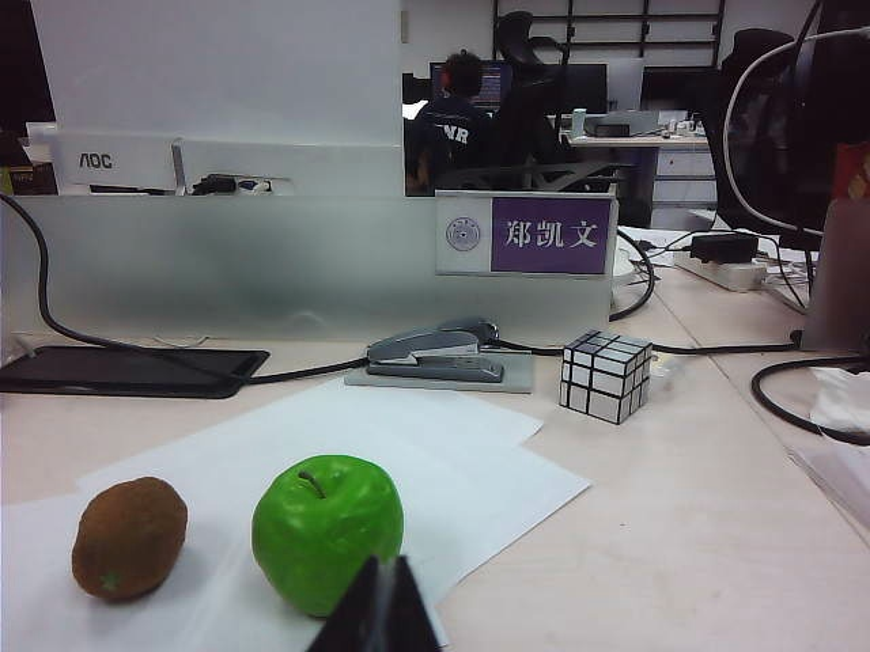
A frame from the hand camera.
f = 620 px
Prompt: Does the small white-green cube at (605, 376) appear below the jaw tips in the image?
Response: No.

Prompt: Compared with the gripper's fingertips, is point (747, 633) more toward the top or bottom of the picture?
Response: Point (747, 633) is closer to the bottom edge than the gripper's fingertips.

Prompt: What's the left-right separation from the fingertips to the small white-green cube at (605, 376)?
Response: Lining my fingers up with the small white-green cube at (605, 376) takes a sideways move of 13.8 cm right.

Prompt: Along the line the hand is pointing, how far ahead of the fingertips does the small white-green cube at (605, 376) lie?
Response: The gripper's remaining advance to be level with the small white-green cube at (605, 376) is 35.8 cm.

